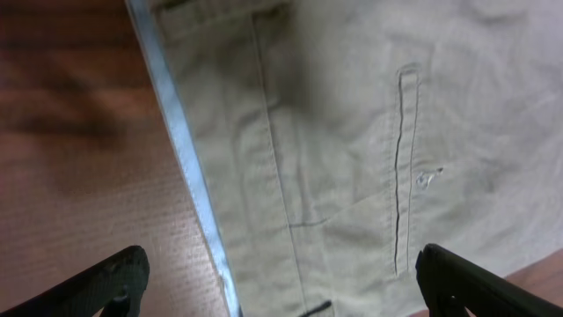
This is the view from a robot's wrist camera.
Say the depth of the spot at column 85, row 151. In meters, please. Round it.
0.12

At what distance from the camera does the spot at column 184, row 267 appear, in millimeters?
154

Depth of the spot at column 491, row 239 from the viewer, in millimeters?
218

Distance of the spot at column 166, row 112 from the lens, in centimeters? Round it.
13

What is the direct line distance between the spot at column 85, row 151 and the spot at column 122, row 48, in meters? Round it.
0.05

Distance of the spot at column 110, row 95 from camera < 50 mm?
no

